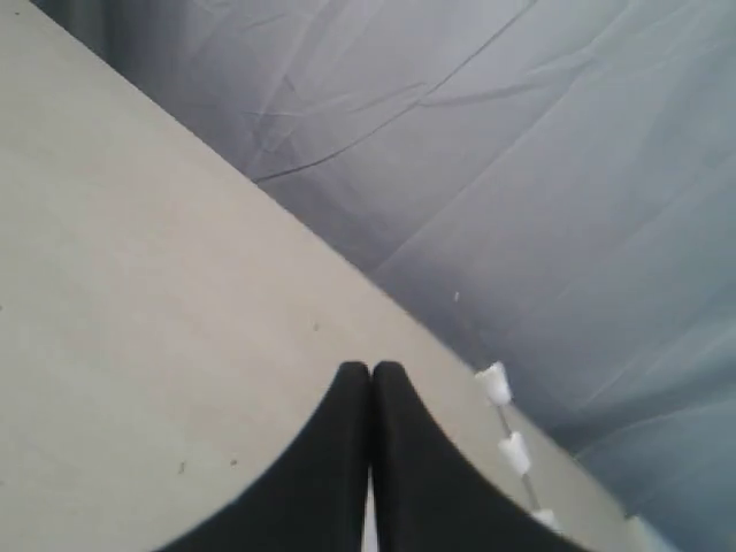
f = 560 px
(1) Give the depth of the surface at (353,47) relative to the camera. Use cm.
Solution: 77.1 cm
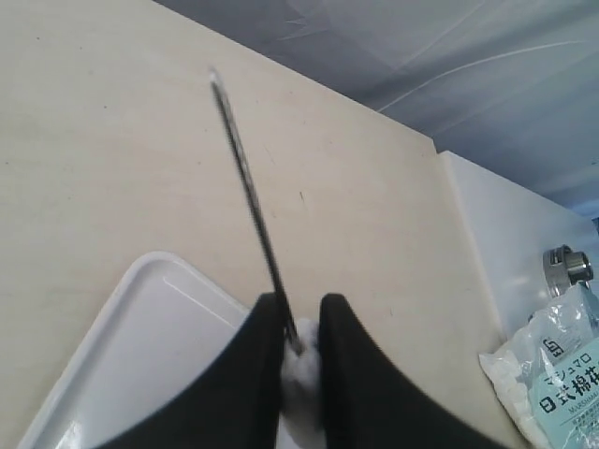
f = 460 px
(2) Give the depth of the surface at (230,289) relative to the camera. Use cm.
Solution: 38.7 cm
